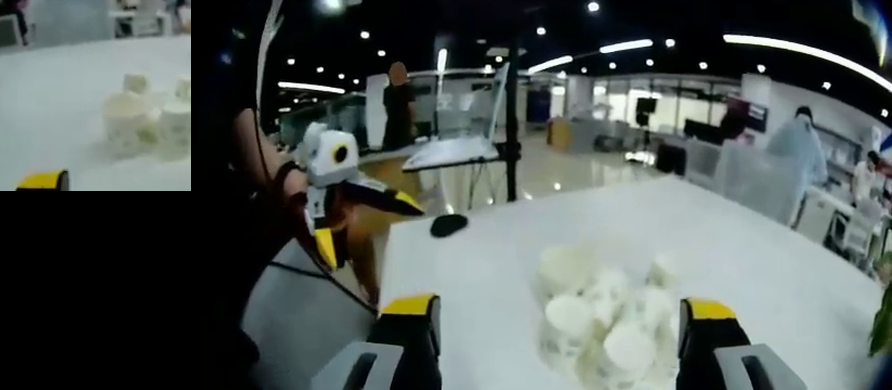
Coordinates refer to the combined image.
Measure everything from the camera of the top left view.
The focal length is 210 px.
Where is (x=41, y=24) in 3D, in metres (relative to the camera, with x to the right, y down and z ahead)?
(-0.333, -0.377, 1.136)

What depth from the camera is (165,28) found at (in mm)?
2913

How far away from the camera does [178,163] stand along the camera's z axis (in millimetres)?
304

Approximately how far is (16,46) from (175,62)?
1683 mm

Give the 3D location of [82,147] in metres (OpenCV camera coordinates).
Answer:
(-0.028, 0.091, 0.375)

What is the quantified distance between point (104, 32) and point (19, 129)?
933 mm

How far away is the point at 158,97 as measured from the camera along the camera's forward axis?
39.4 centimetres

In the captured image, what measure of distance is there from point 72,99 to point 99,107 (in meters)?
0.084

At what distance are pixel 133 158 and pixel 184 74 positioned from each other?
434 millimetres

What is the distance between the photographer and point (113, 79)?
0.659 metres

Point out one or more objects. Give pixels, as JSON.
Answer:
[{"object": "white desk", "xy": [73, 186]}]

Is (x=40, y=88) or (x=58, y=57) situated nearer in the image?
(x=40, y=88)

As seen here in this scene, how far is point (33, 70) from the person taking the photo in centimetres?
80.0

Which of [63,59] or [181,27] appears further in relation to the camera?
[181,27]

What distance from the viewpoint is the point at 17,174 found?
0.323m

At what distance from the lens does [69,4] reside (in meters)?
1.151

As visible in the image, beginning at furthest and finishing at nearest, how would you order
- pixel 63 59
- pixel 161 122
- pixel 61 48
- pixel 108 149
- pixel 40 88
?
pixel 61 48 > pixel 63 59 > pixel 40 88 > pixel 108 149 > pixel 161 122

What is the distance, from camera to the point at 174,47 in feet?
3.315
